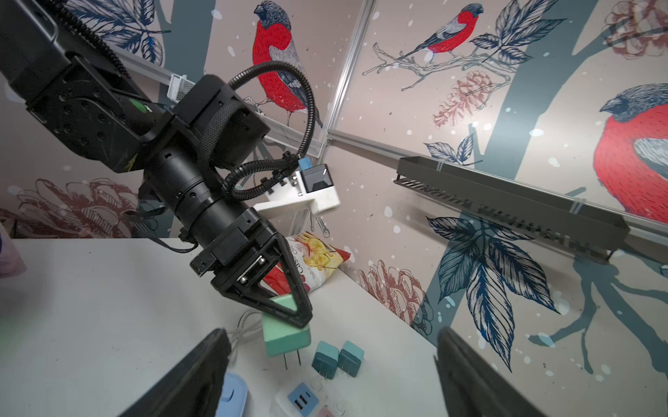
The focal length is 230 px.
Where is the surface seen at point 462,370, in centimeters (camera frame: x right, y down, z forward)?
(4.2, 5.0, 7.5)

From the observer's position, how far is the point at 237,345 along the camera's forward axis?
39.3 cm

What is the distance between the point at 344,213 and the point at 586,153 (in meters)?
0.642

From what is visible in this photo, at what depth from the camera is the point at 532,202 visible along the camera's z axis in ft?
1.355

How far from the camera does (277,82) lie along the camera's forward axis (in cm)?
75.3

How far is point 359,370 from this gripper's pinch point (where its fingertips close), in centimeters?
42.3

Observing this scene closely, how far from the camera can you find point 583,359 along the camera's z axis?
46.8cm

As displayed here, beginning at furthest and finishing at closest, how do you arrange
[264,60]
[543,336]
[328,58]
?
[328,58], [264,60], [543,336]

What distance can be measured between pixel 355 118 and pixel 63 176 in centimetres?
80.6

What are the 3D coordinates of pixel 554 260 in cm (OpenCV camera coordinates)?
(48.6, 11.4, 51.3)

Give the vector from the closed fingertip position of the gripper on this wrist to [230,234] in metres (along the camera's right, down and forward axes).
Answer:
(-0.082, -0.028, 0.097)

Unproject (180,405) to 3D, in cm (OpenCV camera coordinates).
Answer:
(-4.3, 5.3, 6.6)

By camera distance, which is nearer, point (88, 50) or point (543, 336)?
point (88, 50)

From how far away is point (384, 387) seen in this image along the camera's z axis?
423mm

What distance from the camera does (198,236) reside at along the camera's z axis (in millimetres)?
215

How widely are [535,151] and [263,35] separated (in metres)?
0.771

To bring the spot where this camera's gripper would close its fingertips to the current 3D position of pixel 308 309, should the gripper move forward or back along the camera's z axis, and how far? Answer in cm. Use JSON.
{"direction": "forward", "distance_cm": 12.0}

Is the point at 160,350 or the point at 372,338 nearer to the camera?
the point at 160,350

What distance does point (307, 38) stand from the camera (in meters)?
0.775

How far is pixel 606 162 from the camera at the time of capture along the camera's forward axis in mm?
477

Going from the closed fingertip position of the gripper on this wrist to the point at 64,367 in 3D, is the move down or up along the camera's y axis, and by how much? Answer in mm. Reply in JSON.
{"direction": "down", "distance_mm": 132}

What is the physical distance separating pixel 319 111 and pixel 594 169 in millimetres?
774

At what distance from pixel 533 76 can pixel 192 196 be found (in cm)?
76.4

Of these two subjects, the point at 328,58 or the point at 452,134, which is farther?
the point at 328,58

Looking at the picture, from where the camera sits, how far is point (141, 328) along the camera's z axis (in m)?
0.359

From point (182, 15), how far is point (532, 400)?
1128 millimetres

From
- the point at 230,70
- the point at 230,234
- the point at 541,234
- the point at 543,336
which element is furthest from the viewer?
the point at 230,70
